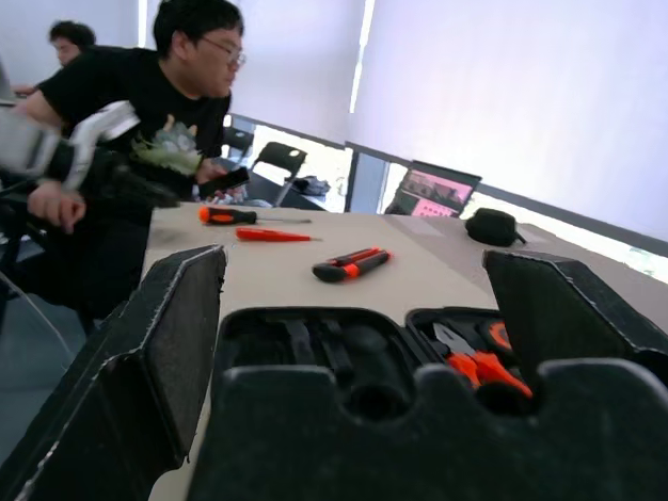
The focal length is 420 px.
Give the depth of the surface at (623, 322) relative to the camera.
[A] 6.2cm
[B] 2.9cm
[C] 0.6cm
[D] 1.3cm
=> A
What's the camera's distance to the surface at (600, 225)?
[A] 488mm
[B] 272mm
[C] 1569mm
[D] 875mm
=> D
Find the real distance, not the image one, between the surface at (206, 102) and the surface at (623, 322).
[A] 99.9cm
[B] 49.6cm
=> A
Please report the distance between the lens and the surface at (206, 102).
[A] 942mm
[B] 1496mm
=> A
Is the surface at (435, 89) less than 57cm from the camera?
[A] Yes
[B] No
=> B
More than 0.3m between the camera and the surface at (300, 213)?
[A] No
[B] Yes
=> B
